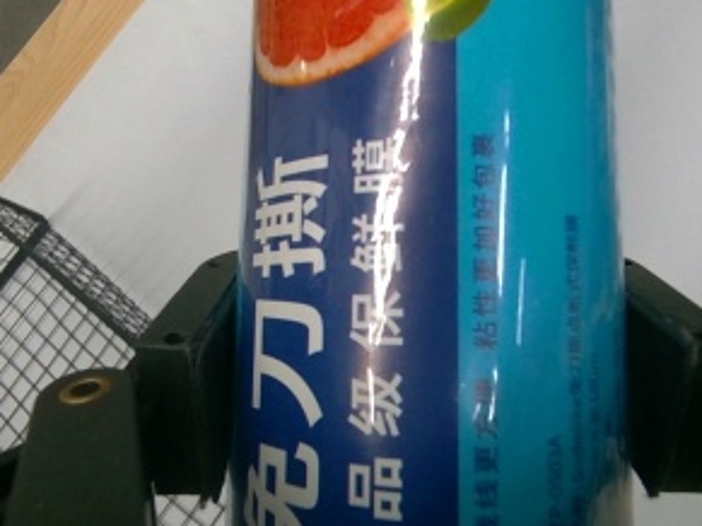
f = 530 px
<question>What is the true 3D distance from the surface at (x=435, y=186) to the surface at (x=589, y=503)?
A. 70 mm
B. 24 mm
C. 41 mm</question>
<answer>C</answer>
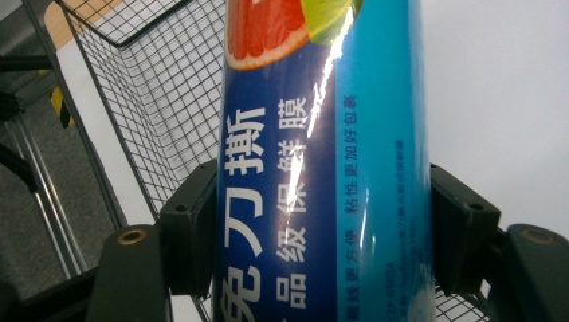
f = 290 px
<question>What is the true 3D distance from the surface at (x=133, y=207) to the surface at (x=258, y=267)?
A. 395 mm
B. 271 mm</question>
<answer>B</answer>
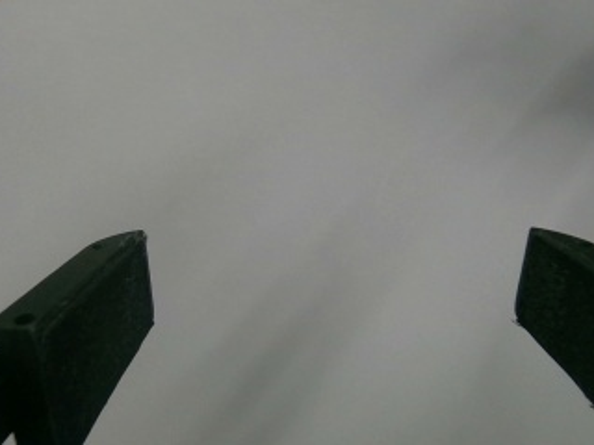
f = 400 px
<question>What is the true 3D distance from the surface at (x=314, y=134) to the surface at (x=292, y=110)?
A. 110 mm
B. 40 mm
C. 66 mm
D. 24 mm</question>
<answer>D</answer>
